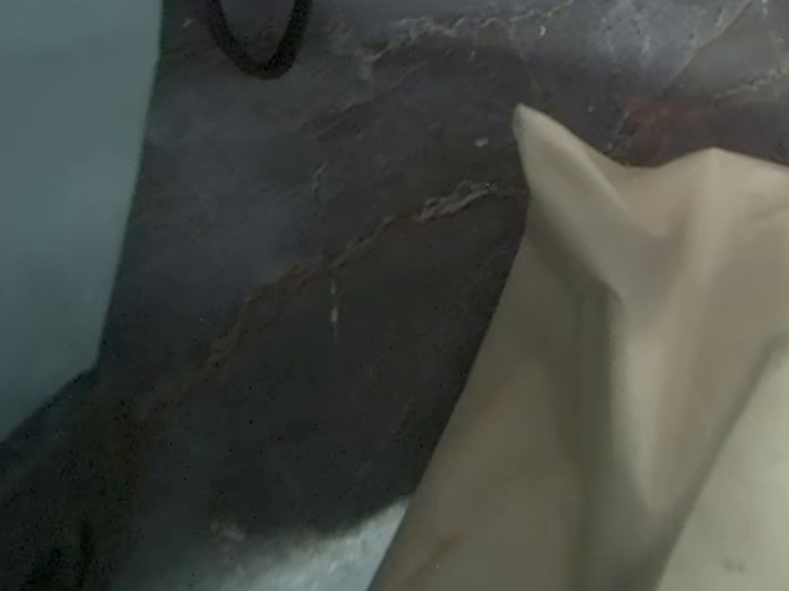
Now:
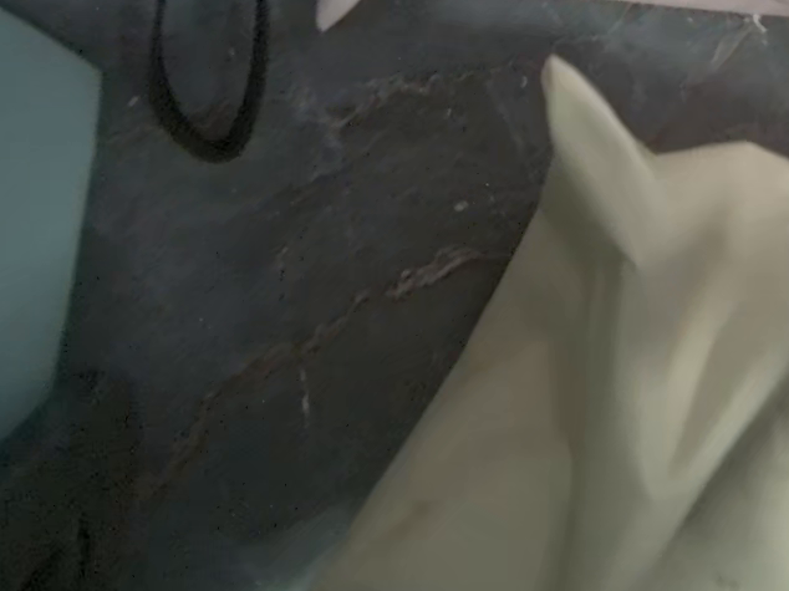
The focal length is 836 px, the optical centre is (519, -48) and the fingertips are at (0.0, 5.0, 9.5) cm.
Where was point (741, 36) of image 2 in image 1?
[743, 5]
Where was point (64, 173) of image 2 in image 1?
[126, 87]
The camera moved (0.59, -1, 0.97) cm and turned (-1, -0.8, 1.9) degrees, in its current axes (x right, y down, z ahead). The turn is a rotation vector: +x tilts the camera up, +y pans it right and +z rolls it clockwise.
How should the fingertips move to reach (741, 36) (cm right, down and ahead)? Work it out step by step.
Same point in image 1: (743, 5)
Lens distortion: small
Corrected for the turn = (743, 5) rotated by (1, 0.8, -1.9) degrees = (757, -17)
Disparity in y = -17 - 36 = -53 px
Pixels from centre = -17 - (-48) = 31 px
Depth = (focal length × move down - pixels from centre × move ahead) / disparity = (836 × (-1) - 31 × 0.97) / (-53) = (-836 - 30.07) / (-53) = -866.07 / (-53) = 16.3 cm
Right of the camera = (x - centre x) × depth / focal length = (741 - 519) × 16.3 / 836 = 4.3 cm
Down from the camera = (y - centre y) × depth / focal length = (36 - (-48)) × 16.3 / 836 = 1.6 cm
Offset = (right, down, depth) - fingertips = (4.3, 1.6, 16.3) - (0.0, 5.0, 9.5) = (4.3, -3.4, 6.8) cm
If I closed now, would that point be between the fingertips? no
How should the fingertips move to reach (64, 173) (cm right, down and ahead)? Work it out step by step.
Same point in image 1: (126, 87)
Lens distortion: small
Corrected for the turn = (126, 87) rotated by (1, 0.8, -1.9) degrees = (146, 84)
Disparity in y = 84 - 173 = -89 px
Pixels from centre = 84 - (-48) = 132 px
Depth = (focal length × move down - pixels from centre × move ahead) / disparity = (836 × (-1) - 132 × 0.97) / (-89) = (-836 - 128.04) / (-89) = -964.04 / (-89) = 10.8 cm
Right of the camera ≈ -5.9 cm
Down from the camera ≈ 2.7 cm
Offset = (right, down, depth) - fingertips = (-5.9, 2.7, 10.8) - (0.0, 5.0, 9.5) = (-5.9, -2.3, 1.3) cm
If I closed now, would that point be between the fingertips? no
